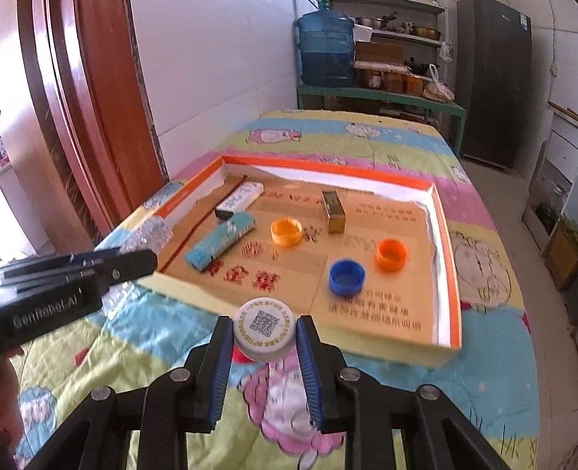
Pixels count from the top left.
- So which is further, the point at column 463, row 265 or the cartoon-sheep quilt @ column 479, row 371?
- the point at column 463, row 265
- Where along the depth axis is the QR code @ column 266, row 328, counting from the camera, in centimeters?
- 11.6 cm
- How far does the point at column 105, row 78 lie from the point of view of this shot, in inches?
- 9.6 in
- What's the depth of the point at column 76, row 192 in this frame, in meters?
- 0.394 m
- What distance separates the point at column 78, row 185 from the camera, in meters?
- 0.385 m
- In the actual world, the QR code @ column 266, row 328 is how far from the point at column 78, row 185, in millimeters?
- 493 mm
